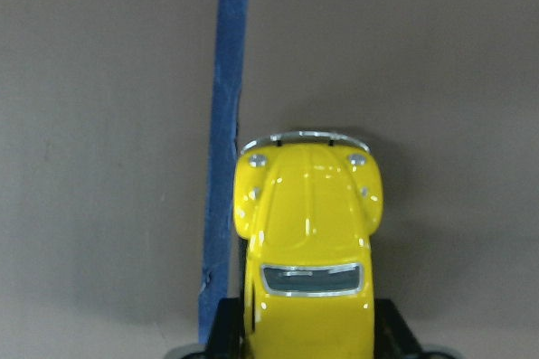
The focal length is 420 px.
Prompt: Please report the distance between the fingertips and the yellow car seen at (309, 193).
Response: Approximately 5.9 cm.

